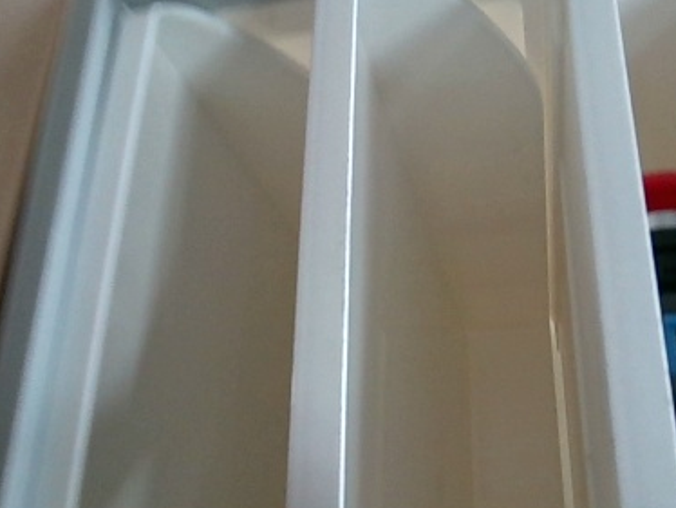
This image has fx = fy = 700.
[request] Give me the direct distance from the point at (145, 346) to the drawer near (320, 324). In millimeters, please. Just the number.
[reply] 66
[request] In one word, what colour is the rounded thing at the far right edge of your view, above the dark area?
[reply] Red
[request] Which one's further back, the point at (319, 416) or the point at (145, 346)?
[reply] point at (145, 346)
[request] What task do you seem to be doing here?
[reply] I seem to be working with open drawers or compartments, though the exact task isn't clear.
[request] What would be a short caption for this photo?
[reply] Close-up of pale, empty-looking compartments
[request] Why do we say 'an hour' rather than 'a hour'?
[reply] Because the 'h' in 'hour' is silent, the word starts with a vowel sound and takes 'an'.
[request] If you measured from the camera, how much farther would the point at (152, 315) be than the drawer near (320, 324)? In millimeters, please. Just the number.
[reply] 45
